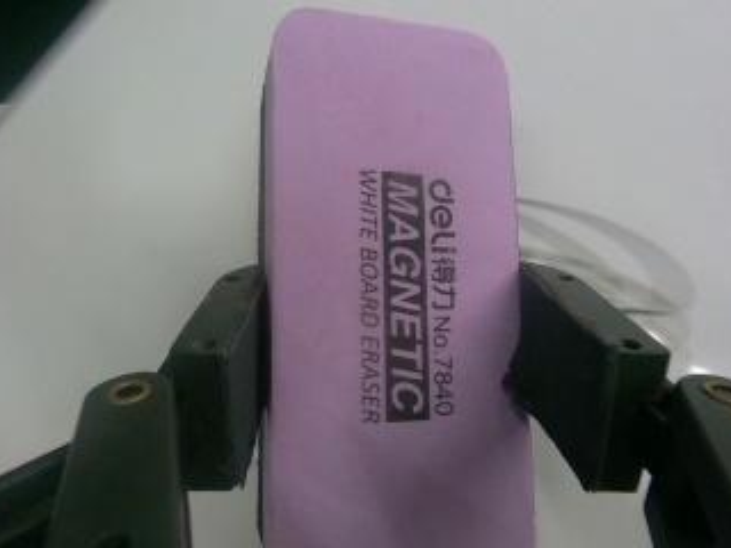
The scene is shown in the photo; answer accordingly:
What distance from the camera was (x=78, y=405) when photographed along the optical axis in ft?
0.468

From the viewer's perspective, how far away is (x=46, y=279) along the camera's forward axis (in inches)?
6.11

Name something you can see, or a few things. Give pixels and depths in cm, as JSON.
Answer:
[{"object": "pink magnetic whiteboard eraser", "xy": [391, 263], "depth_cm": 8.6}]

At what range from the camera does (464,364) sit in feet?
0.292

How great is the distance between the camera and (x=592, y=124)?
150mm

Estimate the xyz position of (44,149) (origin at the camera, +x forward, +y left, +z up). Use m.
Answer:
(0.168, 0.112, 0.043)

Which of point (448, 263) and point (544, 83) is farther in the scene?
point (544, 83)

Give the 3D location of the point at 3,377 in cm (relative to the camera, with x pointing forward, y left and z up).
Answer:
(15.0, 11.3, -3.2)

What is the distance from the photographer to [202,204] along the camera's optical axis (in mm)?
150

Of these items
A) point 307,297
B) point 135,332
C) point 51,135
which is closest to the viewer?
point 307,297

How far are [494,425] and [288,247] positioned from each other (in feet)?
0.160

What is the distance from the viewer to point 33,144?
0.170 metres

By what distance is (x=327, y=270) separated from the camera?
8.4cm

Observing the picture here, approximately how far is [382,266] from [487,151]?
0.099 feet

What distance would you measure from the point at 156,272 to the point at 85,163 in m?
0.051

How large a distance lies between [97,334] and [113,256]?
24mm

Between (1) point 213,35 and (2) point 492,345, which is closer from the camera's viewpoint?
(2) point 492,345

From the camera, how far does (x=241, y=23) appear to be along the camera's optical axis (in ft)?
0.536
